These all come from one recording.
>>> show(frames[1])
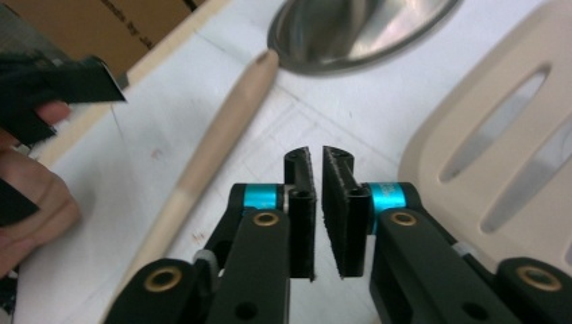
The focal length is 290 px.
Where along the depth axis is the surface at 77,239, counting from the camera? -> I'd say 22.2 cm.
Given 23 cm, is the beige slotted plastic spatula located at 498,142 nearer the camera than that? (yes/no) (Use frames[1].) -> yes
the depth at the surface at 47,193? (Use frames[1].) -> I'd estimate 19.1 cm.
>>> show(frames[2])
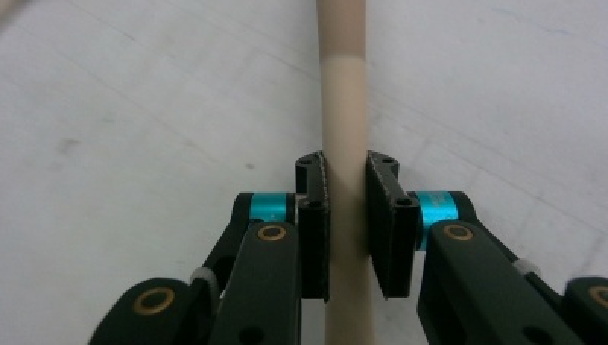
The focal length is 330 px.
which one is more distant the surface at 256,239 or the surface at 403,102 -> It's the surface at 403,102.
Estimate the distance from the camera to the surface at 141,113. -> Roughly 13.8 cm.
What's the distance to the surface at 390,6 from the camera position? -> Looks like 12.8 cm.
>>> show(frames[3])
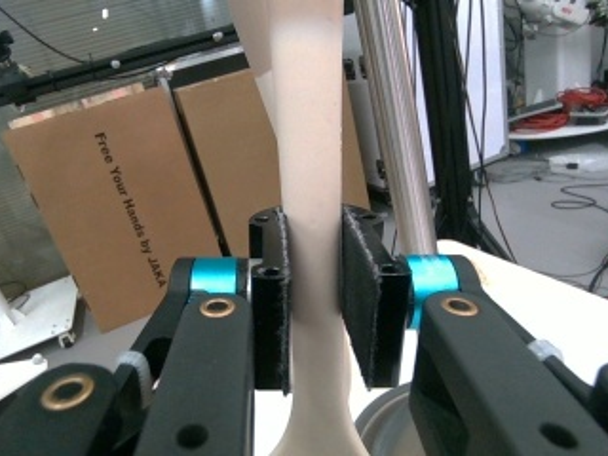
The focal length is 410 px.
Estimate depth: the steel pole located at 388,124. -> I'd say 19.9 cm.
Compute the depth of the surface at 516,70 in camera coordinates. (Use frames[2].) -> I'd say 11.2 cm.
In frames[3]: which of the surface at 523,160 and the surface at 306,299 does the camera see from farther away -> The surface at 523,160 is more distant.
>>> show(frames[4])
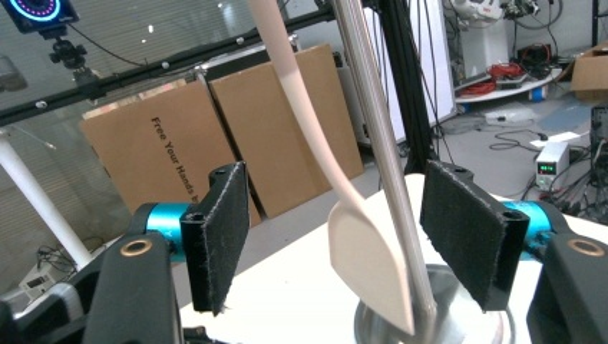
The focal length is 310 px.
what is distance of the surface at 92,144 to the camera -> It's roughly 150.5 cm from the lens.
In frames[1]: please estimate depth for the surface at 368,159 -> It's roughly 14.6 cm from the lens.
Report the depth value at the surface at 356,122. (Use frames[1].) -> That's 16.2 cm.
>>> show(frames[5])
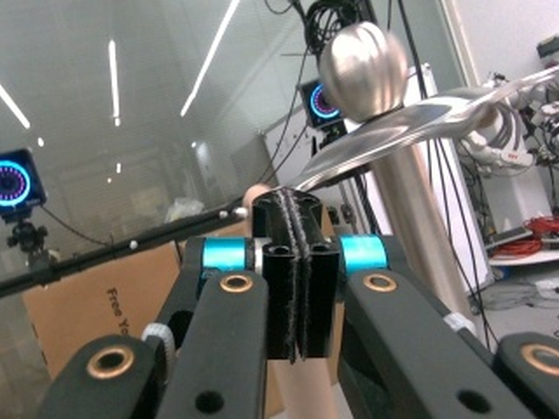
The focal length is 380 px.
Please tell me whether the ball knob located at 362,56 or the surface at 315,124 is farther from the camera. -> The surface at 315,124 sits farther back.
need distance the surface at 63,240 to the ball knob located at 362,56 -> Estimated: 251.4 cm.
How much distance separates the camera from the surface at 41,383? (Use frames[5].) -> Around 215.1 cm.
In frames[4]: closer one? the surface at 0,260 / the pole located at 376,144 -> I'd say the pole located at 376,144.
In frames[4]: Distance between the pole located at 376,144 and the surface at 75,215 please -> Straight line: 275.4 cm.
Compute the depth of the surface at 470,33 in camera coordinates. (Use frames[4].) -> 242.9 cm from the camera.
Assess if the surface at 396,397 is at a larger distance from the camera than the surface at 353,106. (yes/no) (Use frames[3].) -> no
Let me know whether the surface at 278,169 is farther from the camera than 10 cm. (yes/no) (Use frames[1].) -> yes
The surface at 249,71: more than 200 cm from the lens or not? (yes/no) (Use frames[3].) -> no
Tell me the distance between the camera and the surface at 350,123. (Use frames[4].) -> About 201.0 cm.
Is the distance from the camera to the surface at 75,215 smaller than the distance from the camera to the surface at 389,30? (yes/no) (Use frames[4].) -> no
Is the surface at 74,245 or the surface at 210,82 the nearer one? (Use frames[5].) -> Going with the surface at 74,245.
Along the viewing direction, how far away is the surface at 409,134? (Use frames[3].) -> Around 19.9 cm.
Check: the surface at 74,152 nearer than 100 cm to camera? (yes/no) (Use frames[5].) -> no
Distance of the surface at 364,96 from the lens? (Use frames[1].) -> Estimated at 16.9 cm.
